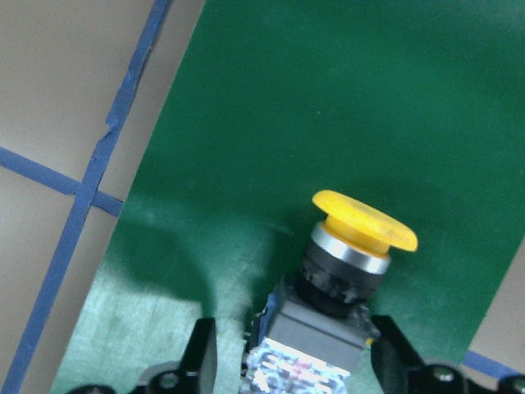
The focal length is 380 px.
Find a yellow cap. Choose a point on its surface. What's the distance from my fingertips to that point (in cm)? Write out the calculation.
Where the fingertips would meet: pixel (292, 334), depth ≈ 16.0 cm
Yellow cap: pixel (363, 227), depth ≈ 13.0 cm
Ahead = object depth - fingertip depth = 13.0 - 16.0 = -3.0 cm
Right of the fingertips ≈ 2.2 cm
Down from the fingertips ≈ -4.7 cm
Straight-line distance = √(ahead² + right² + down²) = √((-3.0)² + 2.2² + (-4.7)²) = 6.0 cm
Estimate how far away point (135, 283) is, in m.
0.153
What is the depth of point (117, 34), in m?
0.209
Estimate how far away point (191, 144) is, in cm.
14.7
